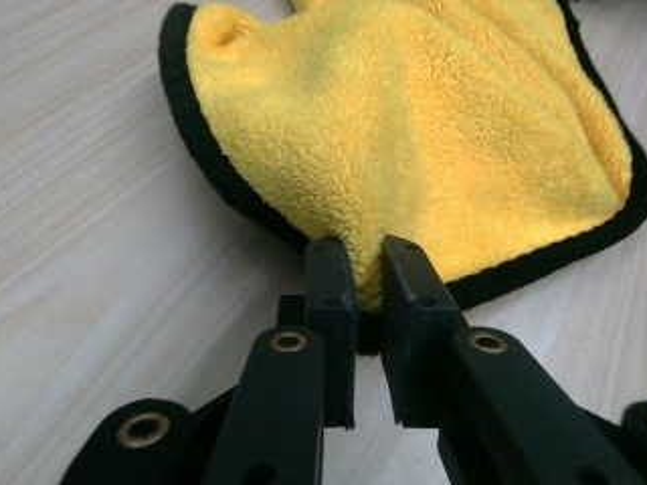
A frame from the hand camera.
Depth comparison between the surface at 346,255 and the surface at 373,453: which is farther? the surface at 373,453
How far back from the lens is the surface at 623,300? around 17.2 centimeters
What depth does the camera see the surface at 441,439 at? around 7.6 centimeters
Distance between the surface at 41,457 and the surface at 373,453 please around 9.4 centimeters
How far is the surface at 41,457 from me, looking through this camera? around 11.9 centimeters
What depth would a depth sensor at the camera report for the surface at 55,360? around 13.2 centimeters
